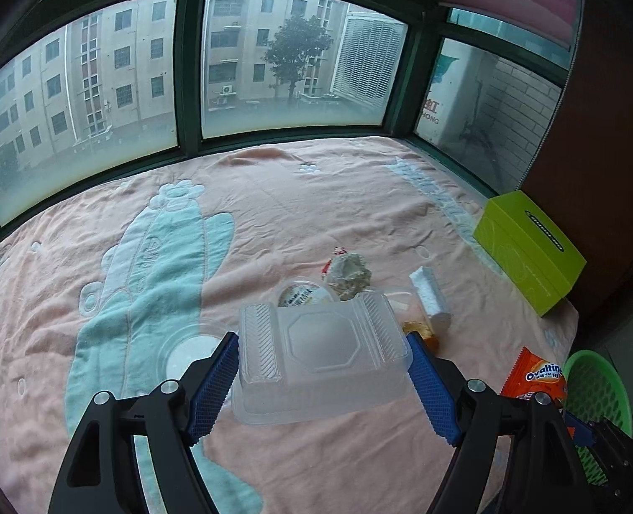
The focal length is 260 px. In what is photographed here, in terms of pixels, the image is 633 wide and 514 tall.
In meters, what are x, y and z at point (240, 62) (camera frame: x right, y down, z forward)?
(-0.164, -0.419, 0.419)

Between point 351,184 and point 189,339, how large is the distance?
0.38m

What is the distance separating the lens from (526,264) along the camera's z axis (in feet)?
1.03

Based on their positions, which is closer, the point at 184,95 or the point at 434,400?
the point at 434,400

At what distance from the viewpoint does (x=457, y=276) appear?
0.34 m

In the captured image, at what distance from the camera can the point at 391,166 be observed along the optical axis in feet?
1.84

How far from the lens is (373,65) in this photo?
56.9 centimetres

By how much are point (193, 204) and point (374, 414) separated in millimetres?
381

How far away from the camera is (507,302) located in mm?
313

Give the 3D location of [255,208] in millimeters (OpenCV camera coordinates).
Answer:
(-92, -74, 380)

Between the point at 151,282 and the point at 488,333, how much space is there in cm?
43.0

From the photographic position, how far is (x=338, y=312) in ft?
0.39

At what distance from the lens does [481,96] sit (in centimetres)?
75.4

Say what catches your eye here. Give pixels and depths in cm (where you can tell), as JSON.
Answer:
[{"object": "clear plastic tray", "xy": [321, 356]}, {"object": "pink blanket", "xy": [363, 202], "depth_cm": 43.0}, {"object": "orange scrap", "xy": [422, 331]}]

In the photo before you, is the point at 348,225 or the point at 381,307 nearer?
the point at 381,307

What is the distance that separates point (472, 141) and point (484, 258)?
0.85 metres

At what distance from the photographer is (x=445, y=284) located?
32.3cm

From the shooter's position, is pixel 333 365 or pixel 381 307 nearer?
pixel 333 365
